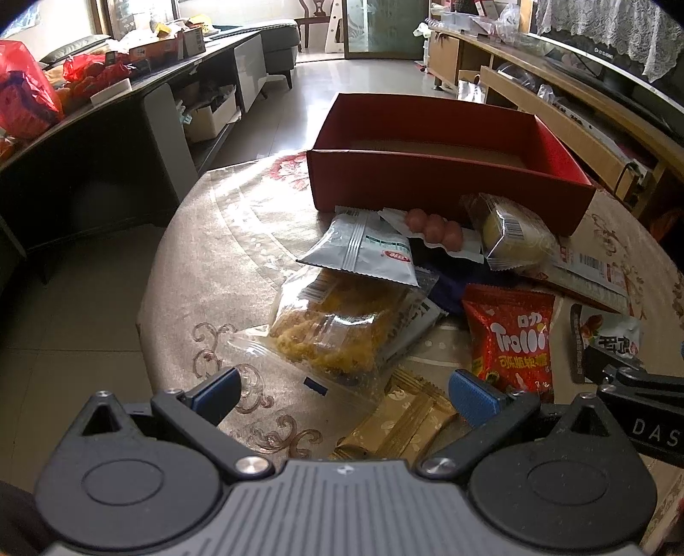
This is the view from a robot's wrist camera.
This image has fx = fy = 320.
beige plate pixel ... No beige plate visible.
silver pouch pixel ... (606, 338)
measured depth of the spot at pixel (344, 365) ... 16.5 cm.
the dark sideboard located at (106, 128) depth (from camera) ... 38.2 cm.
gold wafer pack (x, y) ... (405, 423)
empty red box position in the image ... (426, 180)
depth at the spot at pixel (151, 226) ... 59.1 cm.
